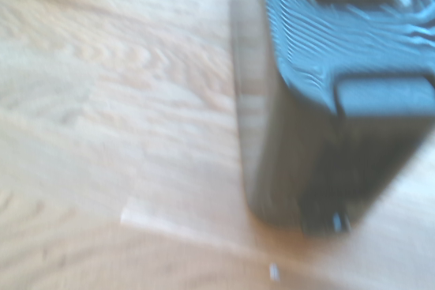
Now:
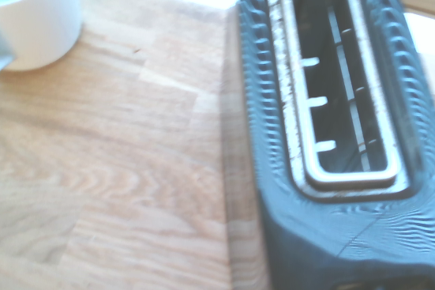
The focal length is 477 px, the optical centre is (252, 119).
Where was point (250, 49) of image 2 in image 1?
out of view
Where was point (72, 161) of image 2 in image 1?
[85, 36]
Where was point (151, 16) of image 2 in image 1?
out of view
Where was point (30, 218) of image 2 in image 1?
[47, 84]
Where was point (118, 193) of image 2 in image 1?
[131, 67]
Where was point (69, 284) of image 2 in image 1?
[85, 143]
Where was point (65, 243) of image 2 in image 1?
[80, 108]
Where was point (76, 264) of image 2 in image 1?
[92, 126]
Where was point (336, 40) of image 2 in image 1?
out of view
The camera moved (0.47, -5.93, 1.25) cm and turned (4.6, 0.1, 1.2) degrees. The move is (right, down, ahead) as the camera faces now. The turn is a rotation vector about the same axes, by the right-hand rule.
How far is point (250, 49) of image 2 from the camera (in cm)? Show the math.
Match in image 1: out of view, so can't triangulate
Depth by eye ≈ 21.2 cm
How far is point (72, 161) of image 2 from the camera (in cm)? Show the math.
Match in image 1: (85, 36)
Lens distortion: small
With the camera's turn undone = (85, 36) rotated by (-4.6, -0.1, -1.2) degrees = (85, 78)
Disparity in y = 78 - 161 = -83 px
Pixels from centre = 78 - 119 = -41 px
Depth = (focal length * move down - pixels from centre * move ahead) / disparity = (477 * (-5.93) - (-41) * 1.25) / (-83) = (-2828.61 - (-51.25)) / (-83) = -2777.36 / (-83) = 33.5 cm
